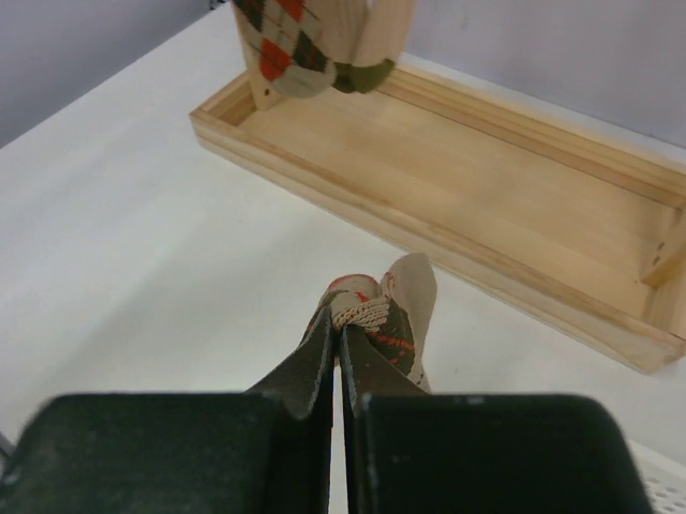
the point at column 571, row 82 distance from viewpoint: 58.8 centimetres.
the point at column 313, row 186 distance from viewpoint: 47.4 centimetres.
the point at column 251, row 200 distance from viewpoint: 50.6 centimetres.
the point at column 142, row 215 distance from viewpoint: 49.7 centimetres.
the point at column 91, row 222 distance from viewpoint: 49.2 centimetres.
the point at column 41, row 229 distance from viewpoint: 48.7 centimetres.
